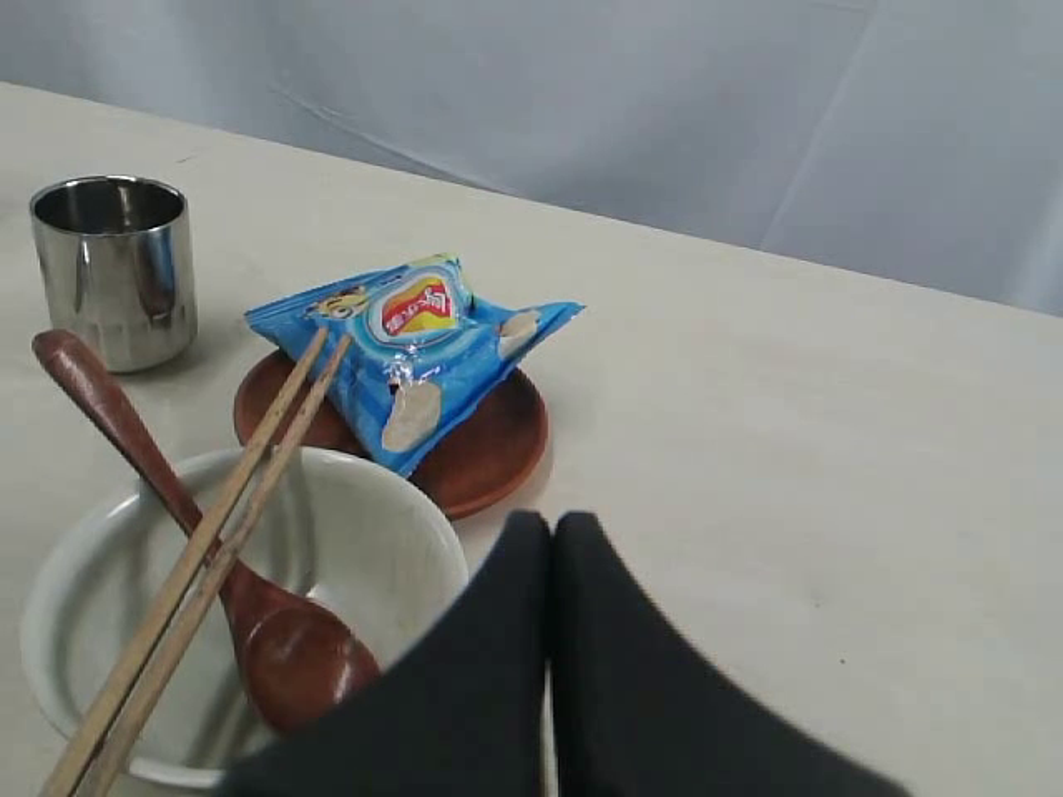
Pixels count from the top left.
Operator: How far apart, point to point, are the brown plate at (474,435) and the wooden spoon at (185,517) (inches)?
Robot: 6.5 in
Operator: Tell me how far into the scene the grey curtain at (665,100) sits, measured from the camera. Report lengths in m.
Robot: 0.850 m
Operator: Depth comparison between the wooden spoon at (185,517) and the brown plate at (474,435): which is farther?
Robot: the brown plate
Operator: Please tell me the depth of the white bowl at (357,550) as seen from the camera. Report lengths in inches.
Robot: 12.5 in
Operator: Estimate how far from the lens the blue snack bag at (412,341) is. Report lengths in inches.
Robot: 15.0 in
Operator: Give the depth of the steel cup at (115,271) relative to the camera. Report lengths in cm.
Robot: 38.2 cm
